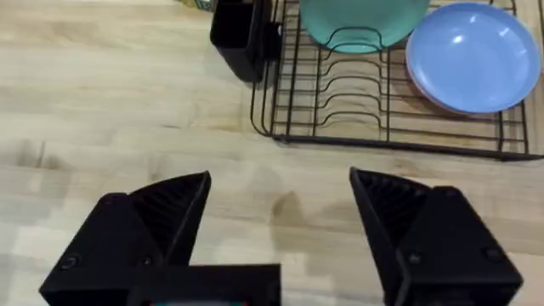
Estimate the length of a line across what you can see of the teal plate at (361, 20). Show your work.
True size ~ 16.4 cm
Opposite edges: (303, 27), (414, 27)
Size in the image = 414 - 303 = 111 px
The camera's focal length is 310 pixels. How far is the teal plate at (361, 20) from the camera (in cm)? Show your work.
Distance = focal length * true size / size in the image = 310 * 16.4 / 111 = 45.8 cm
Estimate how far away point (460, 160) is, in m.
0.462
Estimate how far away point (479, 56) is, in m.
0.465
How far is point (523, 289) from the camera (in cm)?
41.9
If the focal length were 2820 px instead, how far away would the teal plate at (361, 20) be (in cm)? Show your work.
Distance = focal length * true size / size in the image = 2820 * 16.4 / 111 = 416.6 cm
